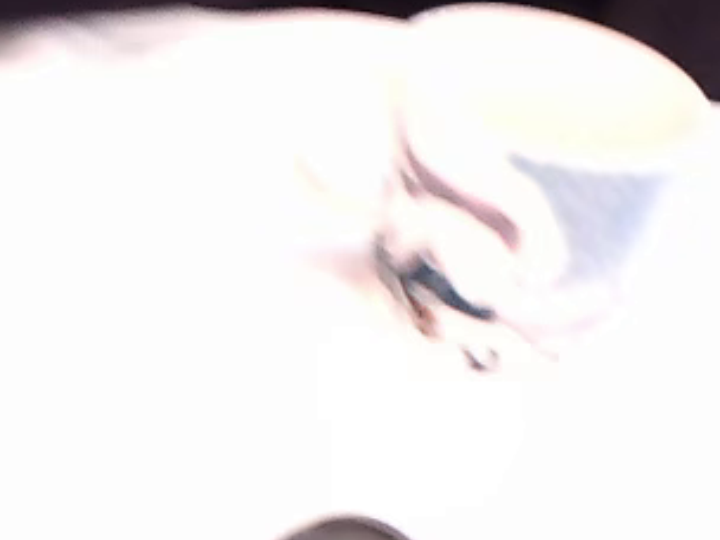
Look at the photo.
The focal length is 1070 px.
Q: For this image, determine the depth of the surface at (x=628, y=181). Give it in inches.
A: Somewhere near 9.8 inches.
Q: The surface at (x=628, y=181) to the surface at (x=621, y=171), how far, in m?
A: Best guess: 0.004 meters.
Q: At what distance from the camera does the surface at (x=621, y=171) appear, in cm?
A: 24.7 centimeters or so.
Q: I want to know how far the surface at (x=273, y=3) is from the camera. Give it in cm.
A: 48.5 centimeters.
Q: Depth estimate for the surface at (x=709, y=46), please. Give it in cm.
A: 50.9 centimeters.
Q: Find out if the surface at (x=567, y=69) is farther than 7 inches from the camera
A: yes
